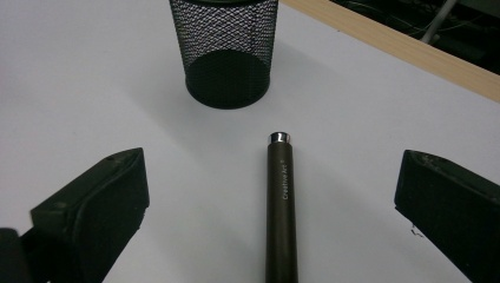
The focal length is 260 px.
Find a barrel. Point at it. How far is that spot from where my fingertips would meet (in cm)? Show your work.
Where the fingertips would meet: pixel (269, 156), depth ~ 11.2 cm
Barrel: pixel (281, 206), depth ~ 16.3 cm
Ahead = object depth - fingertip depth = 16.3 - 11.2 = 5.1 cm
Right of the fingertips ~ 1.1 cm
Down from the fingertips ~ 3.5 cm
Total distance = sqrt(ahead**2 + right**2 + down**2) = sqrt(5.1**2 + 1.1**2 + 3.5**2) = 6.3 cm
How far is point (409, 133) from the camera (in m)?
0.225
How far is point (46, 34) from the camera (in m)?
0.294
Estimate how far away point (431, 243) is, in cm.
17.0
